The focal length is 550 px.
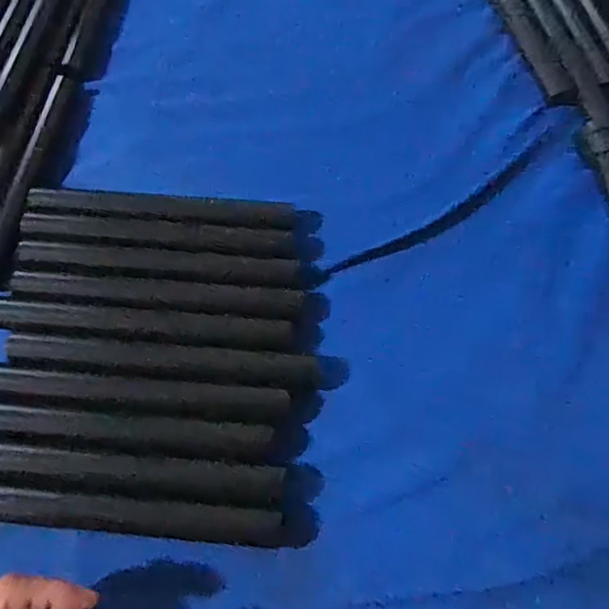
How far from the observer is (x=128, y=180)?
0.467 metres

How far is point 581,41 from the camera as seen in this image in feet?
1.919

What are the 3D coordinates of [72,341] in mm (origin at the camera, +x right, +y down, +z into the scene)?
(-177, 28, 398)

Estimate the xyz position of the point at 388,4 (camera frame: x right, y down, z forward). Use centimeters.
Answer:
(9.6, -35.2, 62.4)

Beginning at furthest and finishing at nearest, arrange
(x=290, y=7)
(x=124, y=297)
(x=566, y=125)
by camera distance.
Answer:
(x=290, y=7)
(x=566, y=125)
(x=124, y=297)

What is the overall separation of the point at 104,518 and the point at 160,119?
0.353 meters

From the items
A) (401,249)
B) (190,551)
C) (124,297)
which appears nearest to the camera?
(190,551)

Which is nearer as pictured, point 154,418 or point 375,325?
point 154,418

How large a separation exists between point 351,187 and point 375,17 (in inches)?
10.24

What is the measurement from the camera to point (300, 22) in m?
0.607

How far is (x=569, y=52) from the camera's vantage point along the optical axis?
0.581 meters

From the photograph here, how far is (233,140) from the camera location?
0.516 meters

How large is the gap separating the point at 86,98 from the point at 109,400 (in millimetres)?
300

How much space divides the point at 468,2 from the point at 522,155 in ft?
0.761

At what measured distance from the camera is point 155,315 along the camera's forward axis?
423 mm

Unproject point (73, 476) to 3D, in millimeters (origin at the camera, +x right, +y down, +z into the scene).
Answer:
(-158, 116, 365)

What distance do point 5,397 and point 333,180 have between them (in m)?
0.324

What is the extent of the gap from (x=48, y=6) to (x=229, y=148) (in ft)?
0.827

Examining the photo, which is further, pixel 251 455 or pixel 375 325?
pixel 375 325

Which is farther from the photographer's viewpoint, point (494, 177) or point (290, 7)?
point (290, 7)

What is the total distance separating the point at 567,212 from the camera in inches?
19.28

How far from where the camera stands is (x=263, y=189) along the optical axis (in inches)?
19.27

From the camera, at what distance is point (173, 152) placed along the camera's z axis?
0.495m
